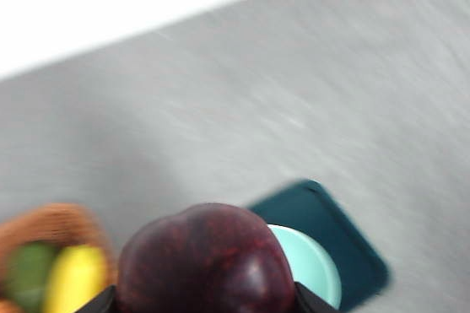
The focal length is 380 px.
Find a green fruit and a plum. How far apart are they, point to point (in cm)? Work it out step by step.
Green fruit: pixel (30, 274), depth ≈ 36.7 cm
Plum: pixel (205, 290), depth ≈ 9.8 cm
Offset across the image ≈ 17.3 cm
Depth offset = 36.7 - 9.8 = 26.9 cm
Total distance = √(offset across the image² + depth offset²) = √(17.3² + 26.9²) = 32.0 cm
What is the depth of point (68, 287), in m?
0.353
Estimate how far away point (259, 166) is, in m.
0.508
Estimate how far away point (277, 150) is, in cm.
52.1
